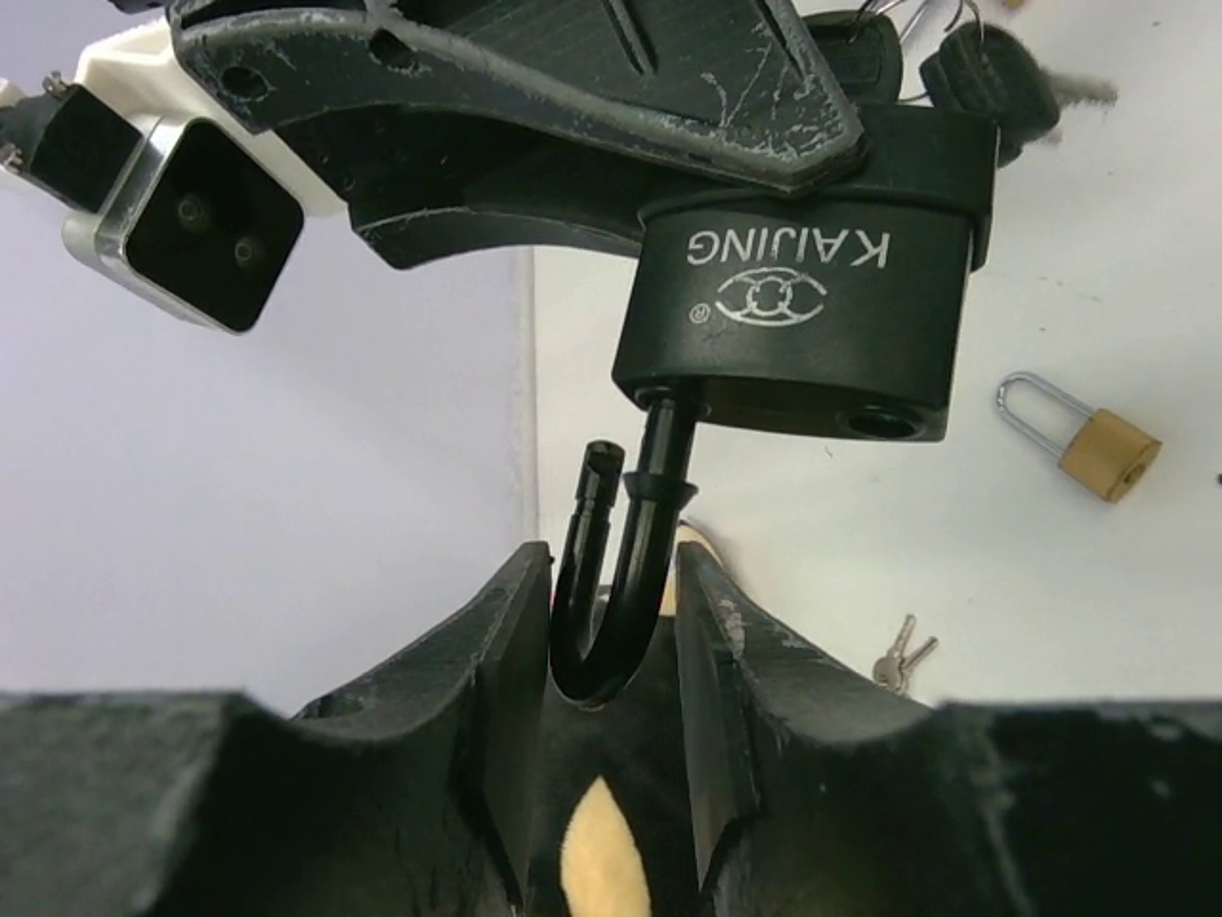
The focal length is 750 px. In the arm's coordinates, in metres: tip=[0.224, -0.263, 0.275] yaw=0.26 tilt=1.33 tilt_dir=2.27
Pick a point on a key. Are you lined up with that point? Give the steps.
Key: at (982, 71)
Where the gripper would land if it went straight down: (1206, 569)
Gap right in the picture ≈ 0.068 m (measured in the arm's xy plane; from this camera angle, the point appears left of the landing spot)
Gap up in the picture ≈ 0.077 m
Picture right, in the arm's axes = (cos(yaw), sin(yaw)) = (cos(0.26), sin(0.26)) = (0.966, 0.257)
Picture up, in the arm's axes = (-sin(yaw), cos(yaw)) = (-0.257, 0.966)
Move = gap right · picture right + gap up · picture up = 0.068 · (0.966, 0.257) + 0.077 · (-0.257, 0.966) = (0.046, 0.092) m
New position = tip + move = (0.224, -0.263) + (0.046, 0.092) = (0.270, -0.171) m
Distance to move = √(0.046² + 0.092²) = 0.103 m
Lined up (within 0.02 m)? 0.103 ≥ 0.02, so no
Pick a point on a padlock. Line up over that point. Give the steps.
Padlock: at (1110, 453)
Where the gripper would land if it went straight down: (1206, 569)
Gap right in the picture ≈ -0.021 m
Gap up in the picture ≈ 0.047 m
Picture right, in the arm's axes = (cos(yaw), sin(yaw)) = (cos(0.26), sin(0.26)) = (0.966, 0.257)
Picture up, in the arm's axes = (-sin(yaw), cos(yaw)) = (-0.257, 0.966)
Move = gap right · picture right + gap up · picture up = -0.021 · (0.966, 0.257) + 0.047 · (-0.257, 0.966) = (-0.032, 0.040) m
New position = tip + move = (0.224, -0.263) + (-0.032, 0.040) = (0.192, -0.223) m
Distance to move = √((-0.032)² + 0.040²) = 0.051 m
Lined up before the move (within 0.02 m)? 0.051 ≥ 0.02, so no
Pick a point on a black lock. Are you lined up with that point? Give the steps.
Black lock: at (804, 316)
Where the gripper would land if it went straight down: (1206, 569)
Gap right in the picture ≈ 0.057 m (measured in the arm's xy plane; from this camera angle, the point appears left of the landing spot)
Gap up in the picture ≈ 0.030 m
Picture right, in the arm's axes = (cos(yaw), sin(yaw)) = (cos(0.26), sin(0.26)) = (0.966, 0.257)
Picture up, in the arm's axes = (-sin(yaw), cos(yaw)) = (-0.257, 0.966)
Move = gap right · picture right + gap up · picture up = 0.057 · (0.966, 0.257) + 0.030 · (-0.257, 0.966) = (0.047, 0.044) m
New position = tip + move = (0.224, -0.263) + (0.047, 0.044) = (0.271, -0.219) m
Distance to move = √(0.047² + 0.044²) = 0.064 m
Lined up (within 0.02 m)? 0.064 ≥ 0.02, so no
